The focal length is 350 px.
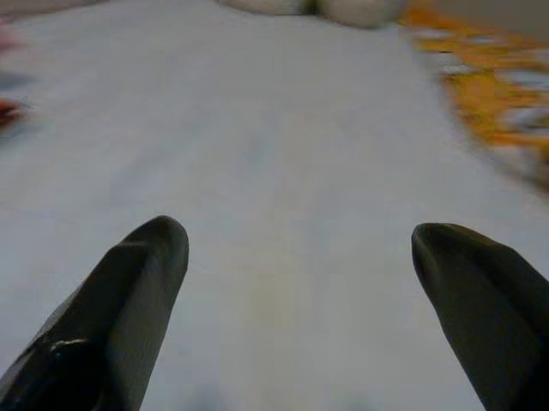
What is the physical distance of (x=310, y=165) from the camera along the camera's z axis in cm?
36.7

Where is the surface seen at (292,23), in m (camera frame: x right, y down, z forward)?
(0.050, -0.457, 0.868)

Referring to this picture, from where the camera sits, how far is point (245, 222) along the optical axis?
0.941ft

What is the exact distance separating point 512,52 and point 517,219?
0.765 m

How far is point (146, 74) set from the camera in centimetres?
50.3

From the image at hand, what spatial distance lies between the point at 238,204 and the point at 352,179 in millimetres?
125

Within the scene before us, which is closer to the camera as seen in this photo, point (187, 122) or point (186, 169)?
point (186, 169)

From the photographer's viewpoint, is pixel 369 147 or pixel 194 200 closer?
pixel 194 200

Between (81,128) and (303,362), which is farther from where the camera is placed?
(81,128)

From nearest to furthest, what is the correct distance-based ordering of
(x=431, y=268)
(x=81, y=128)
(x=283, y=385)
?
1. (x=431, y=268)
2. (x=283, y=385)
3. (x=81, y=128)

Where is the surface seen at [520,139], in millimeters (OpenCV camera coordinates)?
(309, -82, 431)

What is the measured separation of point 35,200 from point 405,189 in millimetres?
333

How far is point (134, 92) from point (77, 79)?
80 mm

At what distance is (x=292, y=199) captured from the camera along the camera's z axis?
31.7cm

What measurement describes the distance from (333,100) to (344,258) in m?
0.322

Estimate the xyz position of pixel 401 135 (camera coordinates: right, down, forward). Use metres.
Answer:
(0.168, -0.090, 0.452)

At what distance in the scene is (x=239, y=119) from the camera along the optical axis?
0.432 m

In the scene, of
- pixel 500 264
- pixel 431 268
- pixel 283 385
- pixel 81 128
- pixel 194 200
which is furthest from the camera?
pixel 81 128

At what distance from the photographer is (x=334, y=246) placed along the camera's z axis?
0.276m

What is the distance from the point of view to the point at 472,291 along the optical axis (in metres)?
0.076

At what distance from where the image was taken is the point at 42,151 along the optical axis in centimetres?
32.5

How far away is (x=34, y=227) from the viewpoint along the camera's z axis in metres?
0.254

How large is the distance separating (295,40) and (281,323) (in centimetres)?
73.0
